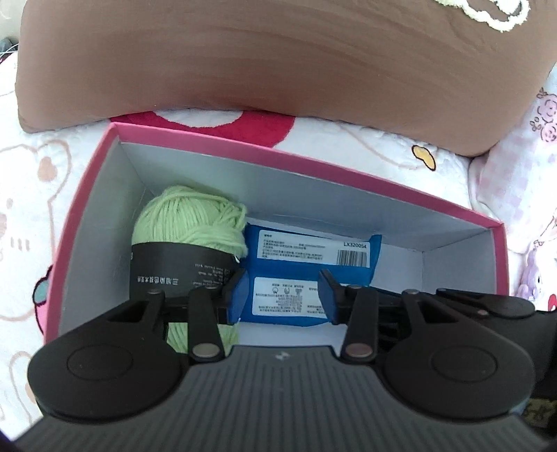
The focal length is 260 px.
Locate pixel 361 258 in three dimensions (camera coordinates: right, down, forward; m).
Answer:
(0.064, 0.035, 0.198)

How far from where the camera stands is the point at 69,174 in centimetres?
19.2

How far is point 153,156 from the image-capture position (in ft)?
0.449

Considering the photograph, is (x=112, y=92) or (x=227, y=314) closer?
(x=227, y=314)

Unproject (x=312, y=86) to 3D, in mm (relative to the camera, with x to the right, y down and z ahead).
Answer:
(28, -112, 208)

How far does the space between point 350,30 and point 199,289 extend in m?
0.202

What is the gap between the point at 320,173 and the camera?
0.139m

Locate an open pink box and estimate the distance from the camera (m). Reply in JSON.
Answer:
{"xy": [313, 166], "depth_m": 0.135}

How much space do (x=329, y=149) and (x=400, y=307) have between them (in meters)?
0.197

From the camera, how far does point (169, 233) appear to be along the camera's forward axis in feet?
0.453

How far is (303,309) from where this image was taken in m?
0.192

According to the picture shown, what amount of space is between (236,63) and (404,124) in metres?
0.189

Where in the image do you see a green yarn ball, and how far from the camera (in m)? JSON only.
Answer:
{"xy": [188, 223], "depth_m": 0.146}

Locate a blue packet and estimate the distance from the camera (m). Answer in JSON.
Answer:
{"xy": [295, 250], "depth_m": 0.197}

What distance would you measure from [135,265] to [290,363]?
0.378 feet

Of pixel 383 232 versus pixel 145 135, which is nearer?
pixel 145 135

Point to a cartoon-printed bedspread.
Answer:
(35, 208)

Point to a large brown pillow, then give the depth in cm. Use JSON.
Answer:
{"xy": [278, 63], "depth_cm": 18.4}

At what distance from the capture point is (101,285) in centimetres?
13.0

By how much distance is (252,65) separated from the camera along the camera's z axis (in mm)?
184

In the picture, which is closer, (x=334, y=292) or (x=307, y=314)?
(x=334, y=292)

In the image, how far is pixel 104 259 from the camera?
0.435 ft
